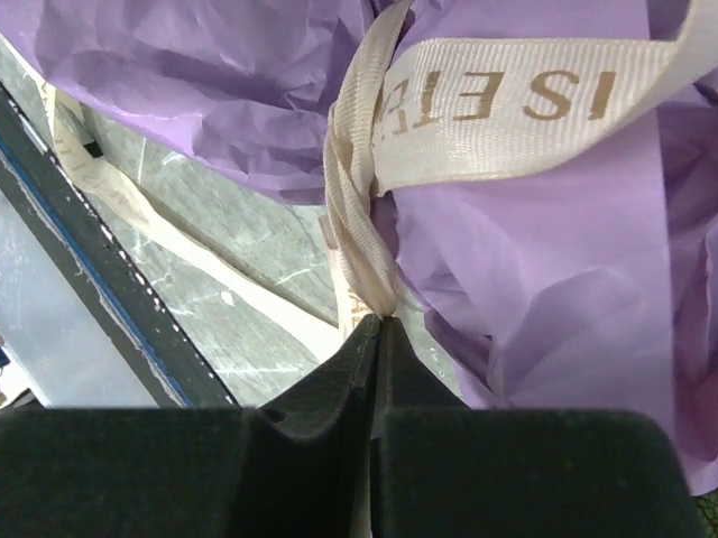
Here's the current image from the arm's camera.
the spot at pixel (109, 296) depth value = 39.5 centimeters
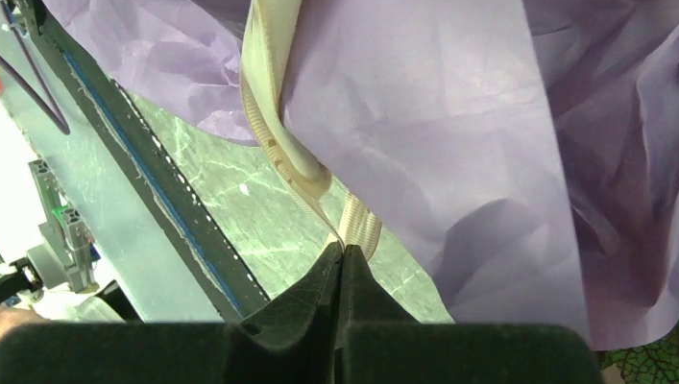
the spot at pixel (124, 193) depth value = 50.3 centimeters
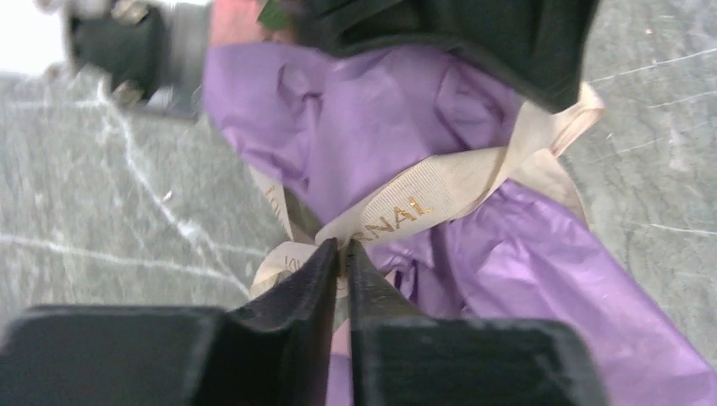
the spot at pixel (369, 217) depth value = 14.4 centimeters
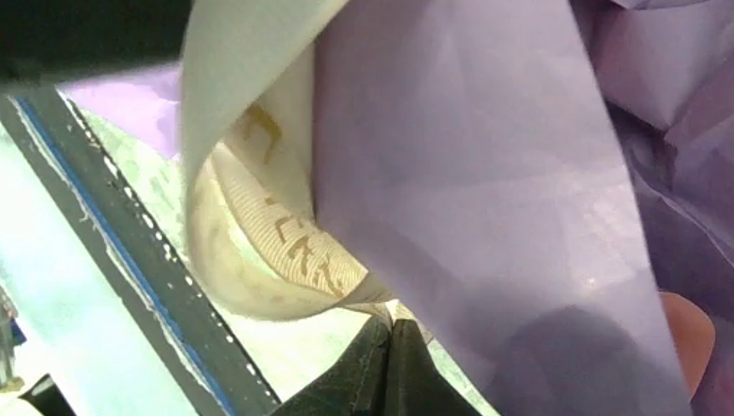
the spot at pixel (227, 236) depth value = 10.5 centimeters
